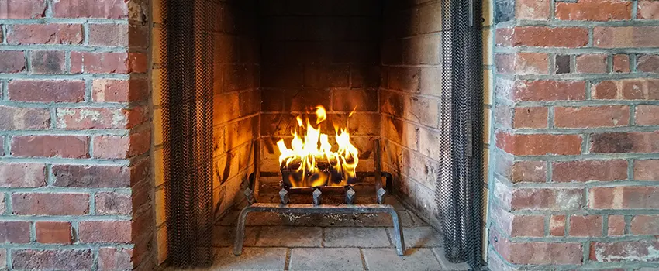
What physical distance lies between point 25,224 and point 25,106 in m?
0.38

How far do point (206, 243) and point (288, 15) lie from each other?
4.98ft

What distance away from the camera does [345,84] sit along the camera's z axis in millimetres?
2879

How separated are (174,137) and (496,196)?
1154mm

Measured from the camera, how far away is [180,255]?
5.88ft

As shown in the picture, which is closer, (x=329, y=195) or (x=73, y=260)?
(x=73, y=260)

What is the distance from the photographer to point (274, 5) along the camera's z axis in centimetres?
283

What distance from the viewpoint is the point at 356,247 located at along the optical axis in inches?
78.0

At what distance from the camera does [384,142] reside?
9.48 ft

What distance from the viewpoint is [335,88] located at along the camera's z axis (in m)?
2.88

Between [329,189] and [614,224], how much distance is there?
1375mm

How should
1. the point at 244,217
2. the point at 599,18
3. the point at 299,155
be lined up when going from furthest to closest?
the point at 299,155
the point at 244,217
the point at 599,18

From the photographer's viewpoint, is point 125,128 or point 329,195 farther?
point 329,195

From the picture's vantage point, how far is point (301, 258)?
187 centimetres

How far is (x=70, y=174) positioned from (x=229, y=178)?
945 millimetres

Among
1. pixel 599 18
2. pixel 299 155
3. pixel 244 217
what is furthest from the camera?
pixel 299 155

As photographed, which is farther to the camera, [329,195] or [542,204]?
[329,195]

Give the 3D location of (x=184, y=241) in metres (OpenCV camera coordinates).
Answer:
(-0.54, 0.39, 1.79)

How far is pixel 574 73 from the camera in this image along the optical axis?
153cm

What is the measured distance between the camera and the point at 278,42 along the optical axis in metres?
2.86

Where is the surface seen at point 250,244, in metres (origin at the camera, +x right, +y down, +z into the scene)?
(-0.33, 0.45, 2.02)

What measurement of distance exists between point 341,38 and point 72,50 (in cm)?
162

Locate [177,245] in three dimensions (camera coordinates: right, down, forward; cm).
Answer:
(-56, 41, 180)
